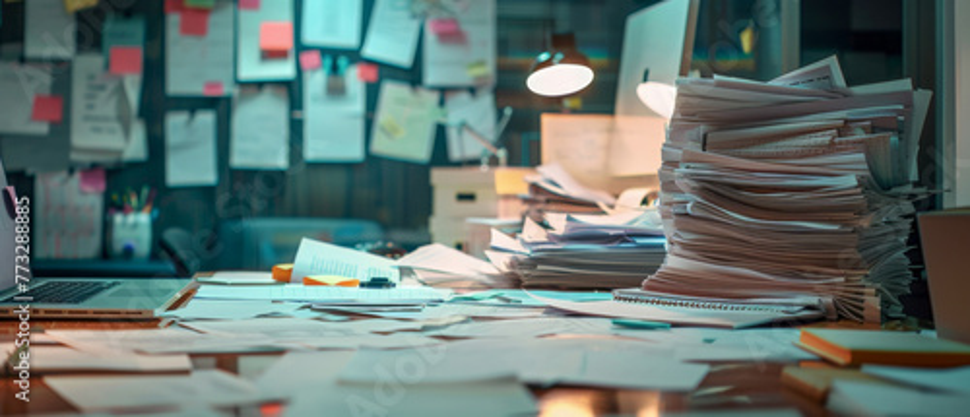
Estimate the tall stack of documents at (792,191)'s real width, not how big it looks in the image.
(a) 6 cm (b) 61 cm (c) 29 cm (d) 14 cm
c
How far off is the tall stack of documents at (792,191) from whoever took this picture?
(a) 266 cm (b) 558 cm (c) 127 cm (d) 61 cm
c
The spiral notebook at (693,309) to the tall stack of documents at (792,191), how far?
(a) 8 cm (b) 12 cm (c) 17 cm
c
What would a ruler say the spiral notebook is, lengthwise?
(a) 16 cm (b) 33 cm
b
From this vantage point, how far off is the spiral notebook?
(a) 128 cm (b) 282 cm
a
